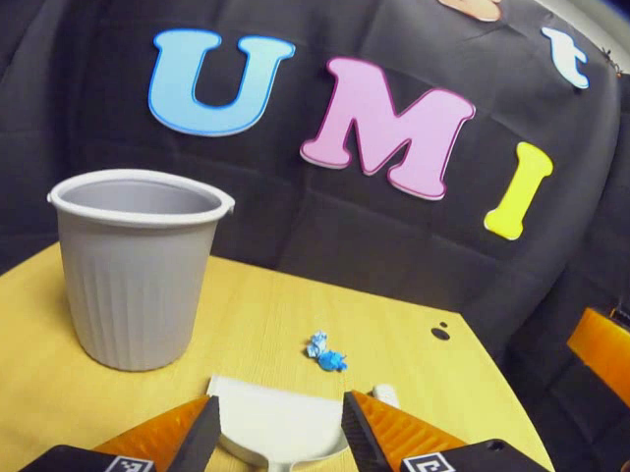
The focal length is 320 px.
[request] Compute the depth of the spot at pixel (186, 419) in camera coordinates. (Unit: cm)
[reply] 10.1 centimeters
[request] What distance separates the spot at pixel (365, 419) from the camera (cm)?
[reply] 10.6 centimeters
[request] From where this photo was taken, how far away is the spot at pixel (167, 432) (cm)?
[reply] 8.7 centimeters
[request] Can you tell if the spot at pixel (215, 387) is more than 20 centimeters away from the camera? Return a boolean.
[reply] True
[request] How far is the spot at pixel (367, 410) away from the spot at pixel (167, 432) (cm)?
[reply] 8.4 centimeters
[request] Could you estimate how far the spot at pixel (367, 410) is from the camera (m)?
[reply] 0.115 meters
